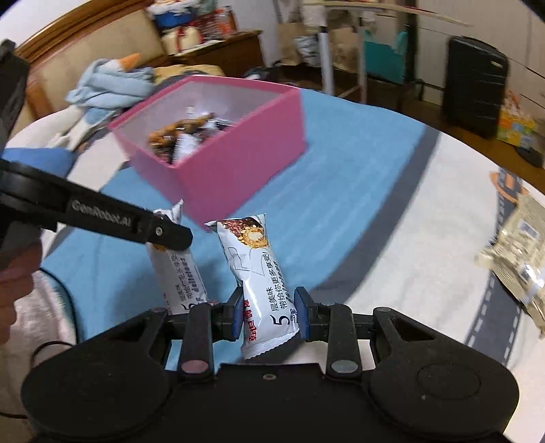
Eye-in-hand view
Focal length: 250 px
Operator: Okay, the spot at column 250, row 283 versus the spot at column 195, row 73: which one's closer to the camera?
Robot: The spot at column 250, row 283
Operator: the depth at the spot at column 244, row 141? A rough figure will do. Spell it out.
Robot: Two hundred eighty-one millimetres
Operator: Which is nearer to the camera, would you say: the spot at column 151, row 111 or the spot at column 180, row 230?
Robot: The spot at column 180, row 230
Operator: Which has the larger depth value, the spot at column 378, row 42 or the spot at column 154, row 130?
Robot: The spot at column 378, row 42
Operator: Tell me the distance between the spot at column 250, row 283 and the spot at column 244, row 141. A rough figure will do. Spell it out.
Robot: One hundred ninety-nine millimetres
